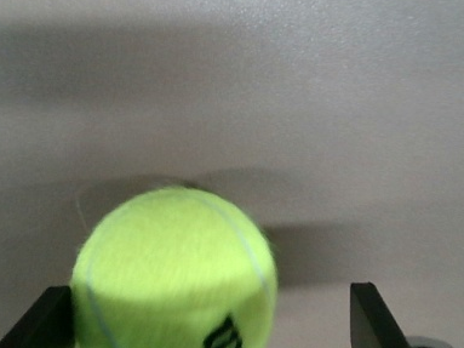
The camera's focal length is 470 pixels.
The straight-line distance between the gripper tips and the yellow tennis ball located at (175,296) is 0.035 meters.
